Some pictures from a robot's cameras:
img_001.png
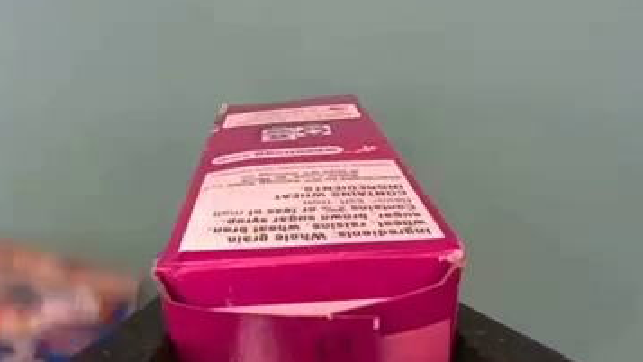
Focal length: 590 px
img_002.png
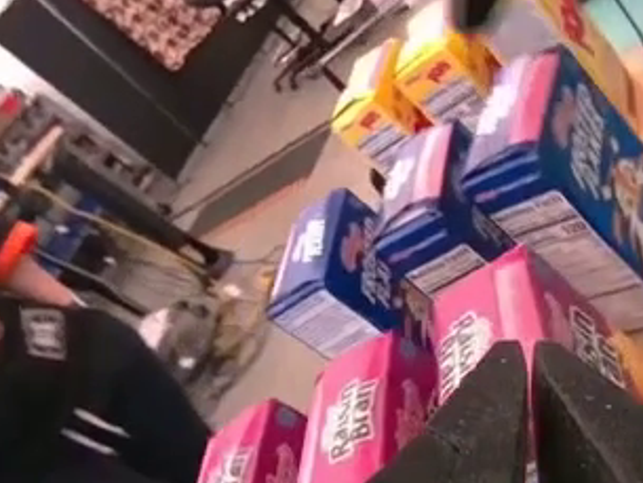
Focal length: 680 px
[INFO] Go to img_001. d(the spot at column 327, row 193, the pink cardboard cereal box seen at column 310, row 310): 26 millimetres
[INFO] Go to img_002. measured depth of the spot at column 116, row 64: 5478 millimetres
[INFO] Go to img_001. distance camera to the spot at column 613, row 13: 226 millimetres
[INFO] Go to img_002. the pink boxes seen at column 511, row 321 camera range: 196 millimetres
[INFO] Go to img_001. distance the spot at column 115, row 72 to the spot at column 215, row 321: 161 millimetres
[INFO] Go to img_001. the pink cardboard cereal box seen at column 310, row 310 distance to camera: 76 millimetres
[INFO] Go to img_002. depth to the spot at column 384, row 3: 4288 millimetres
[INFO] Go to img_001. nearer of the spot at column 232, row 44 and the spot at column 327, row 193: the spot at column 327, row 193
